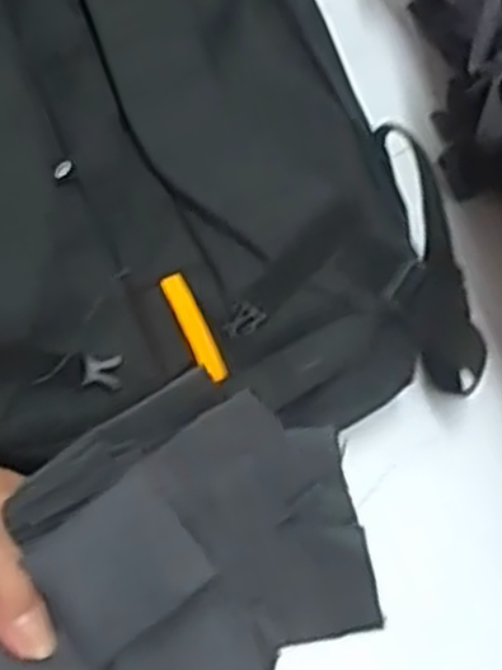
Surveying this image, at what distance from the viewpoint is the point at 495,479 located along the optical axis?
0.58m

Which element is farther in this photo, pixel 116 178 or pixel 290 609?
pixel 116 178

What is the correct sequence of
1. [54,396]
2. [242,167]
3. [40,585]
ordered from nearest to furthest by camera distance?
1. [40,585]
2. [54,396]
3. [242,167]

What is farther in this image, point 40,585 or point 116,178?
point 116,178

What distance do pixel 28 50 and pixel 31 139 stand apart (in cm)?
6.5

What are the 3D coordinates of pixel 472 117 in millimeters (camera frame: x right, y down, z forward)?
(140, -138, 603)

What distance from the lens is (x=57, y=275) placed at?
50.9 centimetres

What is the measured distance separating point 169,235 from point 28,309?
0.09m

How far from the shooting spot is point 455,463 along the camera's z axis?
0.58m

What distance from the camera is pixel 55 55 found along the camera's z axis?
55.7 centimetres

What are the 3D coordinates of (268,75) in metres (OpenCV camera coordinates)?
(0.012, -0.154, 0.551)

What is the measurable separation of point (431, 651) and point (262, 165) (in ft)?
0.90

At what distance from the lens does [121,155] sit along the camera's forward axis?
540 mm

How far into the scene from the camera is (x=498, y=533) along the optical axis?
1.894 feet

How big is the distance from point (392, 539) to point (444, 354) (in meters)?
0.11

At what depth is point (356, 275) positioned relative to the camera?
1.705ft

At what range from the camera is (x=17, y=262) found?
1.664 ft

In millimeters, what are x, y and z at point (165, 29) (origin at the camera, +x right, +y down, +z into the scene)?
(-51, -188, 561)

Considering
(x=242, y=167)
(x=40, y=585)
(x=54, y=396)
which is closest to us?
(x=40, y=585)

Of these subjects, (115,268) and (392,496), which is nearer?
(115,268)

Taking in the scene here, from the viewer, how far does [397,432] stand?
0.58m

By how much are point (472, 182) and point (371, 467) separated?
0.617 ft

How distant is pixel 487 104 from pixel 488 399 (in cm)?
17.8
